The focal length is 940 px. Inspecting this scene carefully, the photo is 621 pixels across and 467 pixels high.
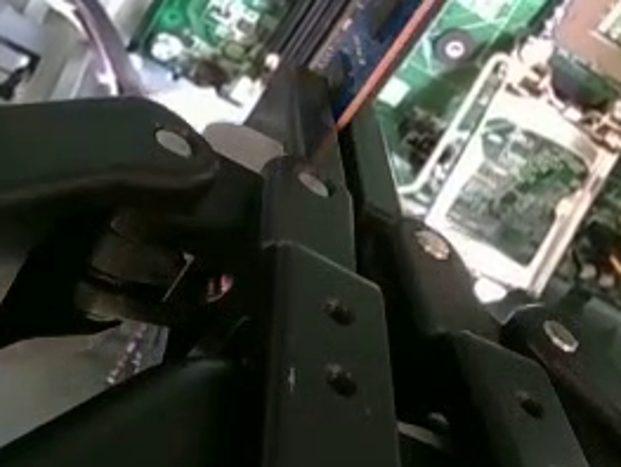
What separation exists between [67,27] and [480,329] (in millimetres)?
191

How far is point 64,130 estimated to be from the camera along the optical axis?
0.101m

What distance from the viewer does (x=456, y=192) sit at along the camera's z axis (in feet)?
0.985

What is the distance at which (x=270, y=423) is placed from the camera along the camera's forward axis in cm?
7.4

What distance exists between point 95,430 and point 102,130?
0.040m

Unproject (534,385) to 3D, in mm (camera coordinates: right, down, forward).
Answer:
(23, 15, 97)

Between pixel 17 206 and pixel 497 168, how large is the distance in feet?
0.744

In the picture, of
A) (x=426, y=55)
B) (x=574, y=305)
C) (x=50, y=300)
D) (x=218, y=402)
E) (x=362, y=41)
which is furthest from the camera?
(x=574, y=305)

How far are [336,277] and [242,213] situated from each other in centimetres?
2.1

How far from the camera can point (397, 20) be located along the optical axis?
0.468ft

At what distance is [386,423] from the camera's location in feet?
0.265

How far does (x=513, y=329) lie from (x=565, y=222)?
18.8cm

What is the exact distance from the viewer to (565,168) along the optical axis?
0.977 feet

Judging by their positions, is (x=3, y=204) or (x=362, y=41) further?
(x=362, y=41)

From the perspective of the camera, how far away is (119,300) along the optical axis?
10.8 centimetres

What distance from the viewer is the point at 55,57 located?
27.0 cm

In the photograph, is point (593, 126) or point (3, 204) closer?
point (3, 204)

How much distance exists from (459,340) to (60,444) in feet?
0.146

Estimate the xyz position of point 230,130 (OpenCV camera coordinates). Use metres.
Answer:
(-0.012, -0.015, 0.133)

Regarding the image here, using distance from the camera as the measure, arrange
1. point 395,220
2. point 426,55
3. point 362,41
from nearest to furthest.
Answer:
1. point 395,220
2. point 362,41
3. point 426,55

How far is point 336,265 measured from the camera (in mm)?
105

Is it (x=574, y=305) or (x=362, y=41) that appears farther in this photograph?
(x=574, y=305)

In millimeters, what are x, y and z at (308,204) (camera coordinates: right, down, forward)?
(0, -4, 115)
